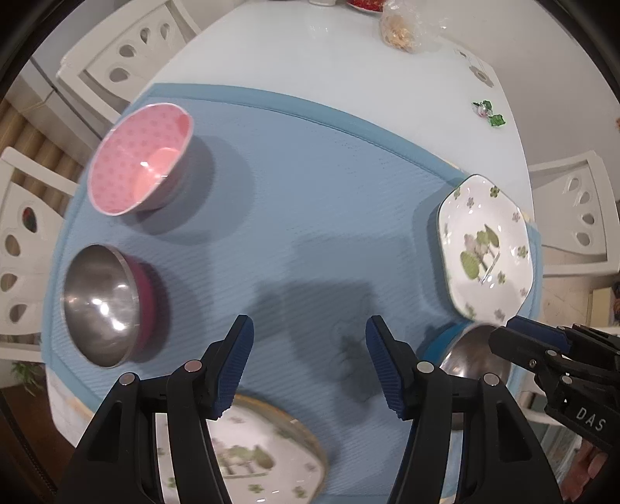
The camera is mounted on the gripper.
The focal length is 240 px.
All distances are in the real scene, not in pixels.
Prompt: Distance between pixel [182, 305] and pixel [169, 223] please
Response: My estimate is 90 millimetres.

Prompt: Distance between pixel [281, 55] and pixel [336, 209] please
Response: My estimate is 306 millimetres.

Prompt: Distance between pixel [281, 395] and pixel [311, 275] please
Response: My estimate is 127 millimetres.

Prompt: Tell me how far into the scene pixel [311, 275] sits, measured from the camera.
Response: 231 millimetres, roughly.

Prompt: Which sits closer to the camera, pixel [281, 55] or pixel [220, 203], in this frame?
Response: Pixel [220, 203] is the nearer one.

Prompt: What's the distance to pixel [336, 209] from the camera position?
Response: Maybe 242 millimetres.

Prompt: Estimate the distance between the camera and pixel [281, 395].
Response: Approximately 209 millimetres.

